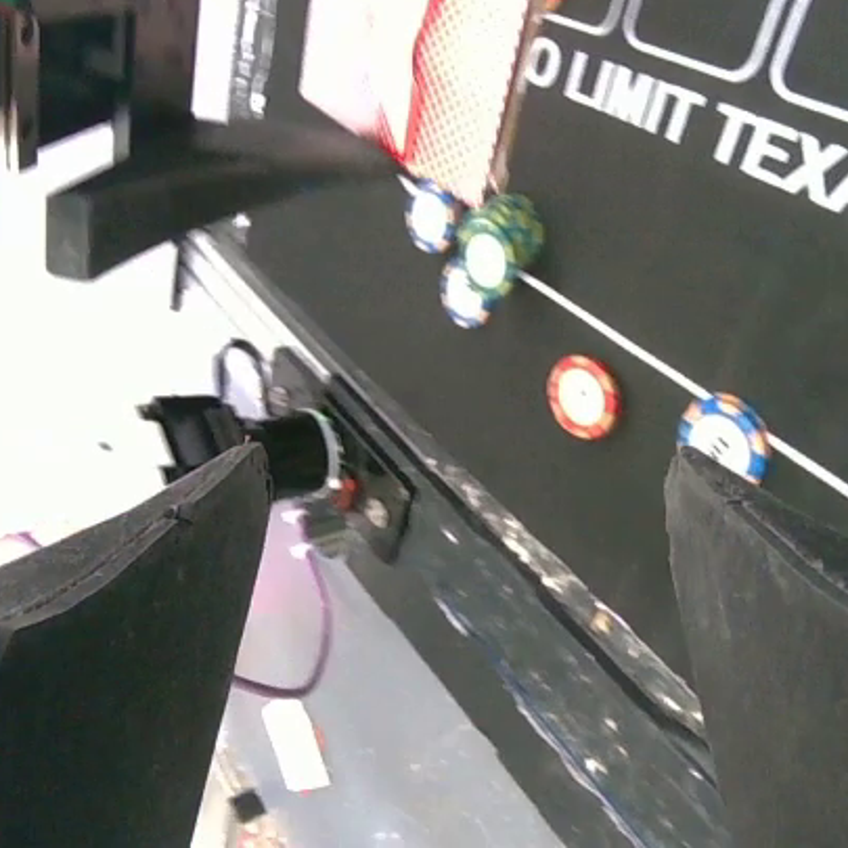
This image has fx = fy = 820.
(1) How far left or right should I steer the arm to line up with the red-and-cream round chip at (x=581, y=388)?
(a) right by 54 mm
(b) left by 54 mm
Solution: (a) right by 54 mm
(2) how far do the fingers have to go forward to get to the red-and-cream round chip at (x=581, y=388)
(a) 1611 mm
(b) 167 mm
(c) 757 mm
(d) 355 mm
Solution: (b) 167 mm
